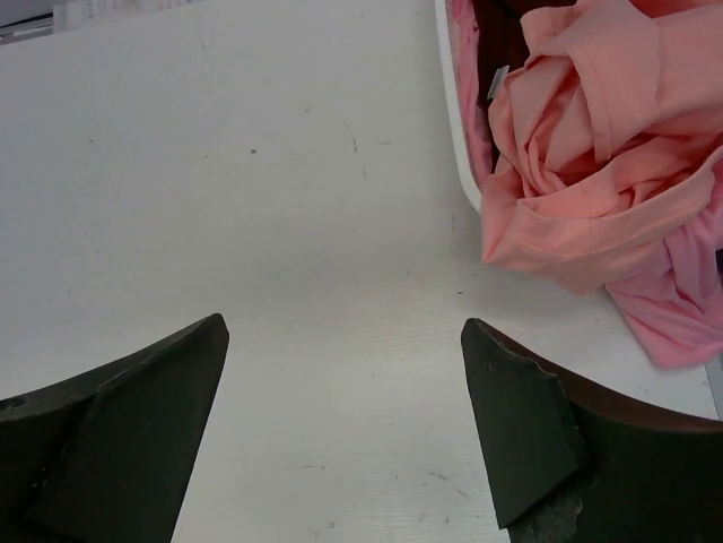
Which is the far one, the spot at pixel (x=101, y=154) or the spot at pixel (x=504, y=117)?
the spot at pixel (x=101, y=154)
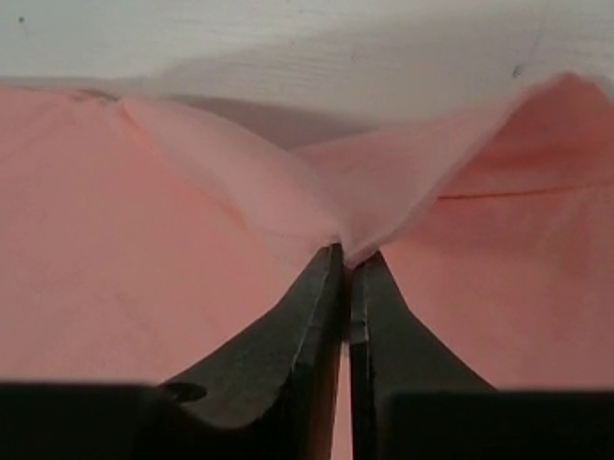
Which is the far one, the cloth seen at (x=4, y=231) or the spot at pixel (x=113, y=127)?
the cloth seen at (x=4, y=231)
